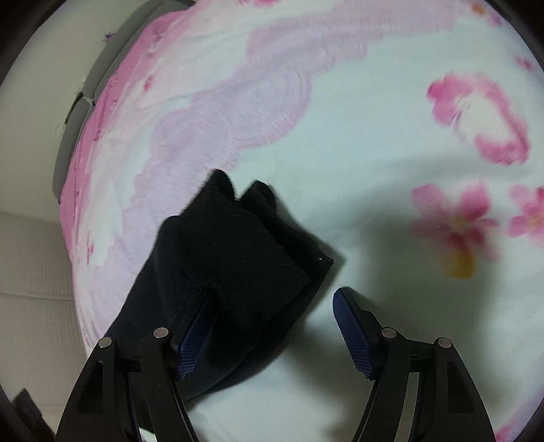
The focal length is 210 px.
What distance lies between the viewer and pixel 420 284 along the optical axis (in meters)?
0.086

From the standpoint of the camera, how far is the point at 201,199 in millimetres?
117

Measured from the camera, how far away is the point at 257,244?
0.104 m

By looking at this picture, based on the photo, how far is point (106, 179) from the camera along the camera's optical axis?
311 millimetres

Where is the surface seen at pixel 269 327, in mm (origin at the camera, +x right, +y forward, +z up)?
(-3, 112, -53)

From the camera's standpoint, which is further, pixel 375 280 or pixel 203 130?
pixel 203 130

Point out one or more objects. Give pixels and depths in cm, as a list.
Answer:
- pants [224, 258]: 10.6 cm

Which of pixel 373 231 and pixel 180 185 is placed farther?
pixel 180 185

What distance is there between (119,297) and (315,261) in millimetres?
303

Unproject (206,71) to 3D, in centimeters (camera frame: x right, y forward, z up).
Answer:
(-7.3, 16.6, 17.4)

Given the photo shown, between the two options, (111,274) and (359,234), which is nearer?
(359,234)

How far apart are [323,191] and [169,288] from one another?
0.349ft

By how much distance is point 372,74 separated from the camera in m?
0.092

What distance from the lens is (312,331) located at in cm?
11.5

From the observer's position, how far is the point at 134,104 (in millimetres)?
294

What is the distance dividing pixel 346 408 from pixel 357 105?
0.601 feet

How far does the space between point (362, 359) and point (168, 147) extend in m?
0.227

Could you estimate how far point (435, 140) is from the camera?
0.248 ft
